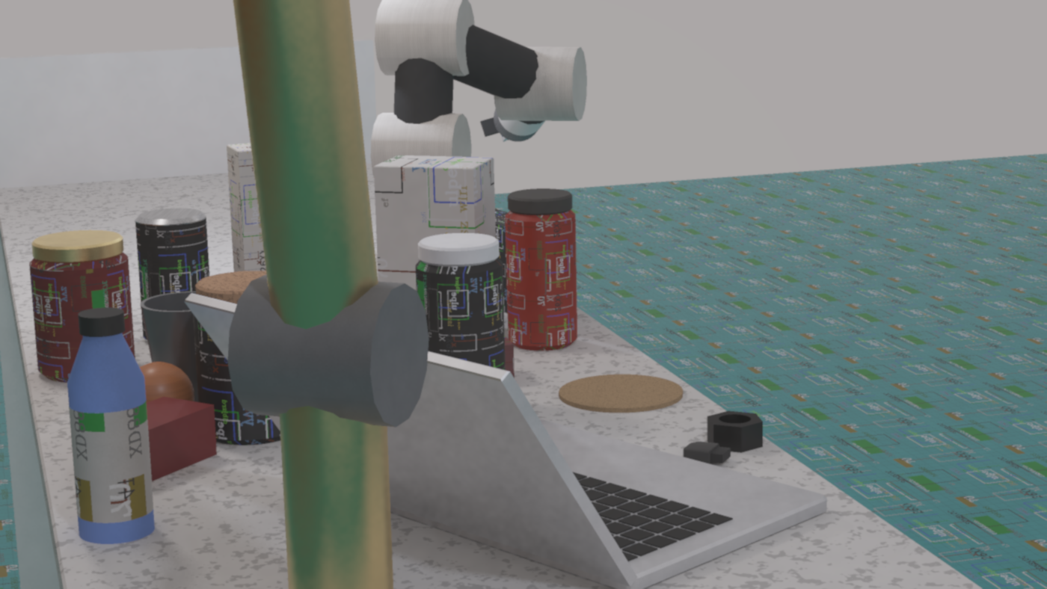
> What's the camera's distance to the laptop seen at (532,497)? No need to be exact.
1.2 meters
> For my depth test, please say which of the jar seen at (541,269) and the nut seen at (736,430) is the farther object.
The jar
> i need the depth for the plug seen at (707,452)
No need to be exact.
1.4 meters
